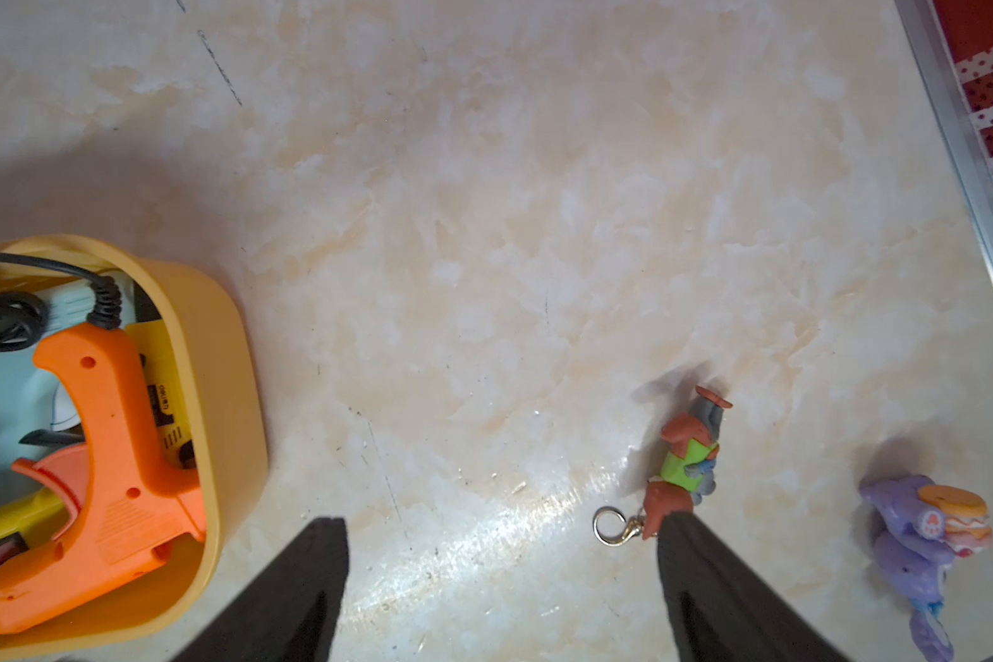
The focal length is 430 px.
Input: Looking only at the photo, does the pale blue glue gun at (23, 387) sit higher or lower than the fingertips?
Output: Higher
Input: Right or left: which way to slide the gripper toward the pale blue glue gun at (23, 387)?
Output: Left
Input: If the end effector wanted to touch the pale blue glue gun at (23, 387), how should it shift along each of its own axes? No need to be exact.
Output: Left by 0.24 meters, down by 0.04 meters, forward by 0.11 meters
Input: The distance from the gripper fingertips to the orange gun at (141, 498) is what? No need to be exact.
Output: Approximately 0.19 meters
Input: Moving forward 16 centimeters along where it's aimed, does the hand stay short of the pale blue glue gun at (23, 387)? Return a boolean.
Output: False
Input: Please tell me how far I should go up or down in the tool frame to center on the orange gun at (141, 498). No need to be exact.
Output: Down by 0.07 meters
